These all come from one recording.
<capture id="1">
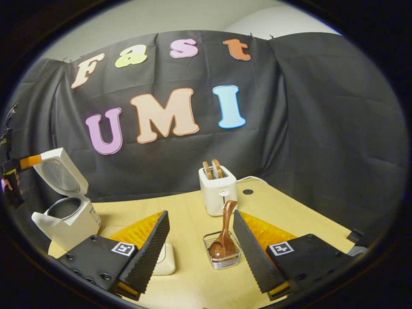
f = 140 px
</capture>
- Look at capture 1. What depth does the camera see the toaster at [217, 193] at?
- 46.0 centimeters.
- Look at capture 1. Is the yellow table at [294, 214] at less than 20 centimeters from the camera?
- No.
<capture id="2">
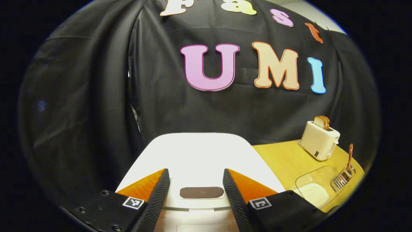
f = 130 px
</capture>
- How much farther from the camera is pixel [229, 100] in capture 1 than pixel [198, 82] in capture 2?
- 18.8 centimeters.
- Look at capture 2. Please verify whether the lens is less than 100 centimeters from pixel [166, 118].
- Yes.
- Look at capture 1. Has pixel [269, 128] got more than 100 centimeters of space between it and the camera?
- No.
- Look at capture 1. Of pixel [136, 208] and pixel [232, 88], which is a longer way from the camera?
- Pixel [232, 88].
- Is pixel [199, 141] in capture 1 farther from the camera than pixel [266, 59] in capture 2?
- Yes.
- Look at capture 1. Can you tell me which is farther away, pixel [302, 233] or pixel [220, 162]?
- Pixel [220, 162].
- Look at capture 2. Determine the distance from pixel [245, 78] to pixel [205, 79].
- 20.6 centimeters.
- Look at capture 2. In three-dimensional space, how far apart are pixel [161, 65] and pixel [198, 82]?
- 22.2 centimeters.
